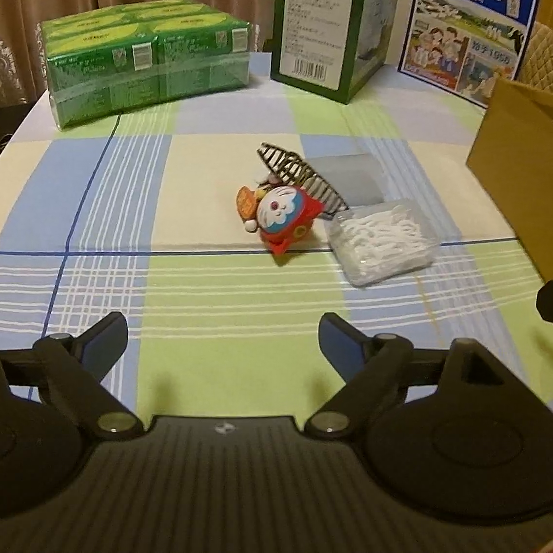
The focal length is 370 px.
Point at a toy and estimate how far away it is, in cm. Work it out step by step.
Location: (288, 210)
Edges: (264, 243), (303, 190)
Span in the image = √((303 - 264)² + (243 - 190)²) = 66 px
Actual span ≈ 5.0 cm
Depth = focal length · actual span / span in the image = 370 · 5.0 / 66 = 28.0 cm
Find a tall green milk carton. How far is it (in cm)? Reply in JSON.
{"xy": [335, 6], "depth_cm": 37.9}
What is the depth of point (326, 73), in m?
0.45
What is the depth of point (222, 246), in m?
0.29
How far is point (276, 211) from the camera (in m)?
0.26
